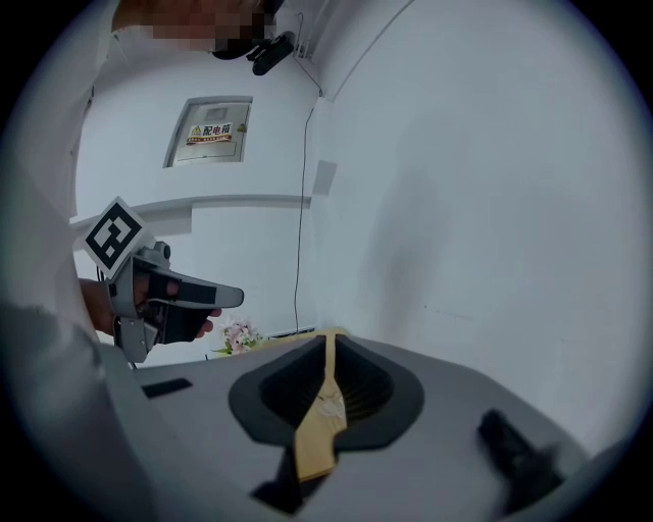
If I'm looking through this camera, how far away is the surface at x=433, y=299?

35.7 cm

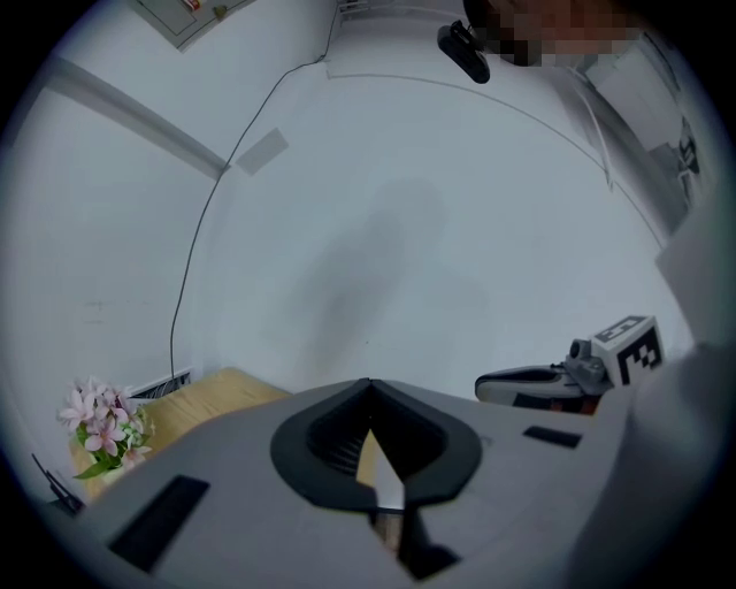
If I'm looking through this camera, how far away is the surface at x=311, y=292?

53.8 cm

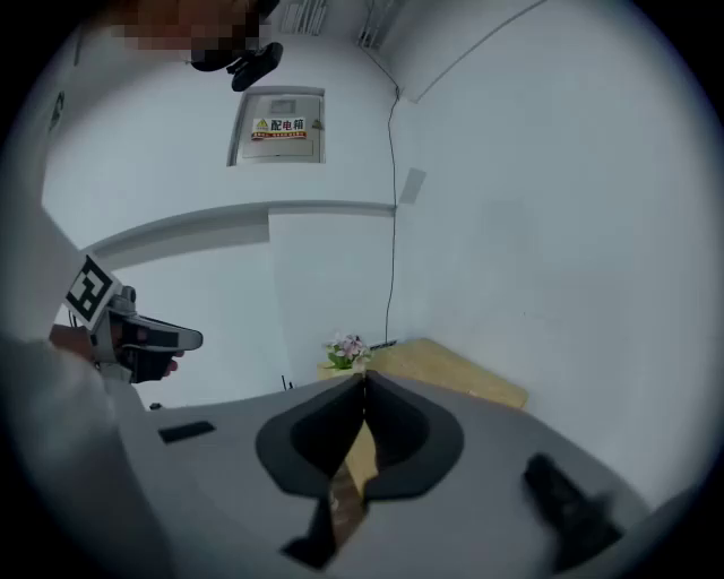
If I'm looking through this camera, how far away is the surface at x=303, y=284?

81.6 cm

